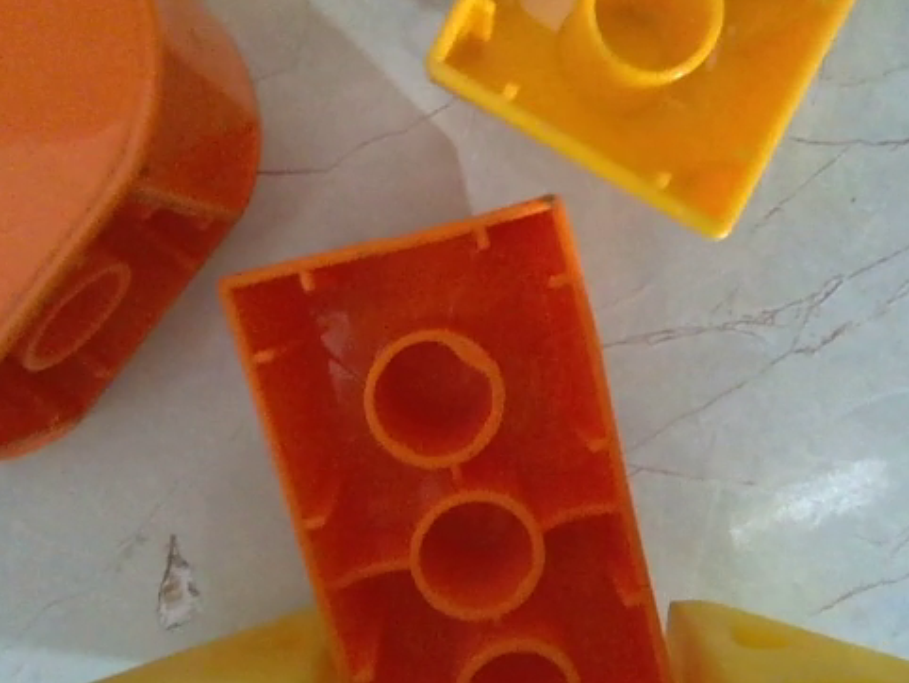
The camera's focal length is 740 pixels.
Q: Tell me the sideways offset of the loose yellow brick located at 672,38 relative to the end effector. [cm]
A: The left/right displacement of the loose yellow brick located at 672,38 relative to the tool tip is 1.6cm right.
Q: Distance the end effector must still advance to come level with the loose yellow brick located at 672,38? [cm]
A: Looking down the gripper's axis, the fingertips are behind the loose yellow brick located at 672,38 by 1.4cm.
